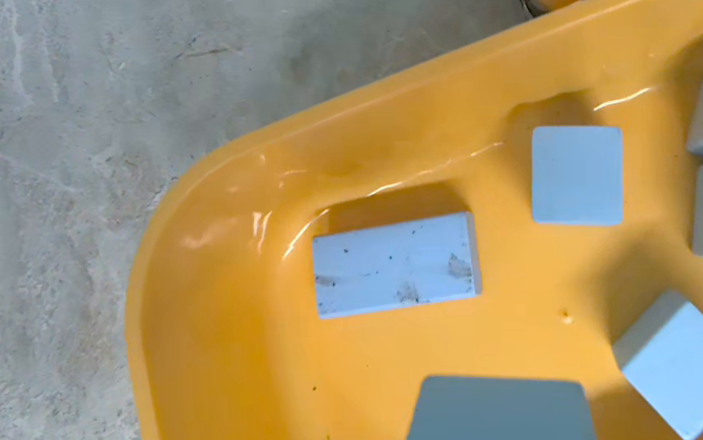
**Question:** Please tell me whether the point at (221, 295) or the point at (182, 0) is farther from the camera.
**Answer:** the point at (182, 0)

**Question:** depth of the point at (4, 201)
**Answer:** 29.5 cm

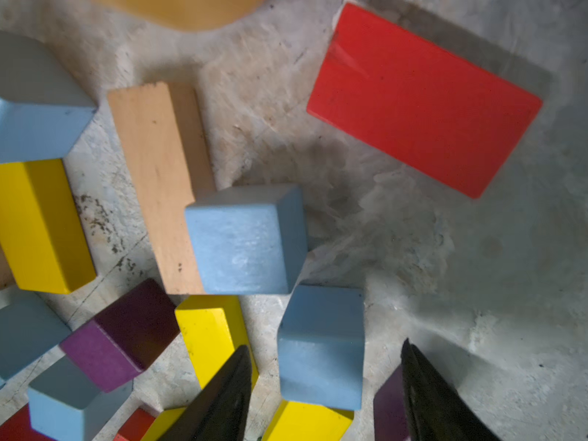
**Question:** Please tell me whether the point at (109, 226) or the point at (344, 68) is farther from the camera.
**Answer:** the point at (109, 226)

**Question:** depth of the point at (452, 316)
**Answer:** 9.9 cm

